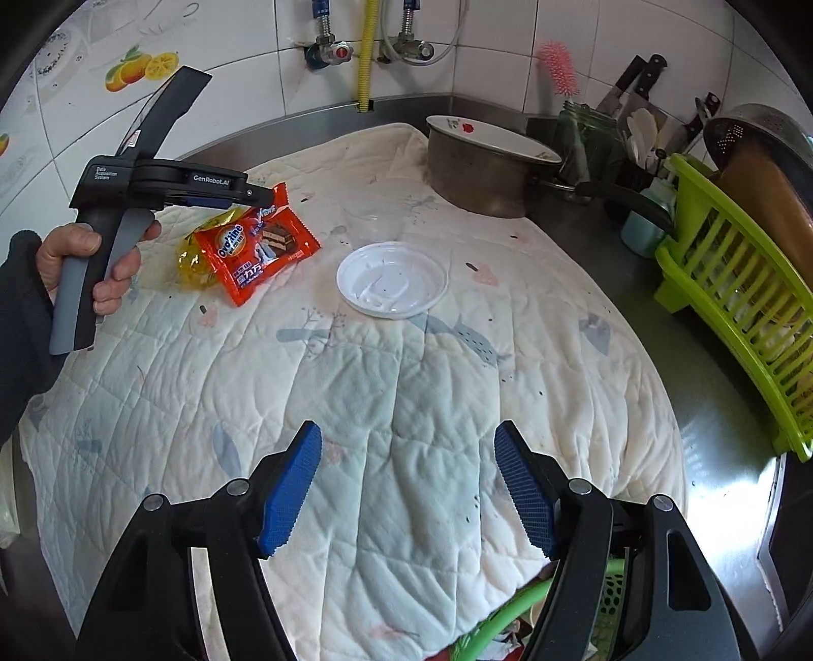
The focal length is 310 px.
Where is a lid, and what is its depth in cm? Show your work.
Location: (392, 280)
Endpoints: (335, 275), (448, 285)
Apparent size = sqrt((448 - 335)^2 + (285 - 275)^2) = 113 px
True size ≈ 10.2 cm
Depth = focal length * true size / apparent size = 310 * 10.2 / 113 = 28.0 cm
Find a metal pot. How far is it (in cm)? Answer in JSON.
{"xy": [483, 168], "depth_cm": 31.0}
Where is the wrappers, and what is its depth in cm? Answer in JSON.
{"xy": [254, 249], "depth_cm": 26.1}
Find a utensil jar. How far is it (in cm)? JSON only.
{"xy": [585, 138], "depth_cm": 35.2}
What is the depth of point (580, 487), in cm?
7.1
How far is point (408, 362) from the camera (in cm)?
23.5
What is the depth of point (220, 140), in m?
0.288
